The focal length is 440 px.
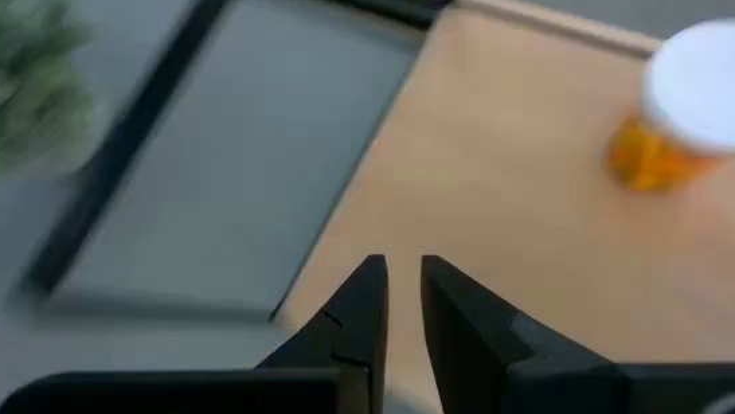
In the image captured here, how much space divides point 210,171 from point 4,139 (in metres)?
0.119

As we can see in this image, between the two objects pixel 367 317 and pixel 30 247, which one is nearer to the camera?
pixel 367 317

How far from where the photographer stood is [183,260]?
0.302 metres

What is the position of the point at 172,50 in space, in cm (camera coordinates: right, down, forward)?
(-15.7, -12.6, 35.2)

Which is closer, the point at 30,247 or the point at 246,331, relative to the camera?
the point at 246,331

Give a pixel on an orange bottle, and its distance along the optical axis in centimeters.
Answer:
(698, 106), 14.0 centimeters

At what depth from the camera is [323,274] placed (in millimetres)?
228

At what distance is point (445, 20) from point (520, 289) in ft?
0.493

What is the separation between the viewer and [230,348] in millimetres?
278

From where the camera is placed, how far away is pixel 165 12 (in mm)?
362

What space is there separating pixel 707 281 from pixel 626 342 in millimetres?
42

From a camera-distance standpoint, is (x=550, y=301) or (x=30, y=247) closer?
(x=550, y=301)

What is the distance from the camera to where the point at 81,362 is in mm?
303

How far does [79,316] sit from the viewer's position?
31.3 cm

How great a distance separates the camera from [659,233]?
0.629 ft

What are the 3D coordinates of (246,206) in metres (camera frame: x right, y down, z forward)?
(-0.082, -0.001, 0.300)

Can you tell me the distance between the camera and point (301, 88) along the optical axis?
311mm

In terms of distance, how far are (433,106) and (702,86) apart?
119 mm
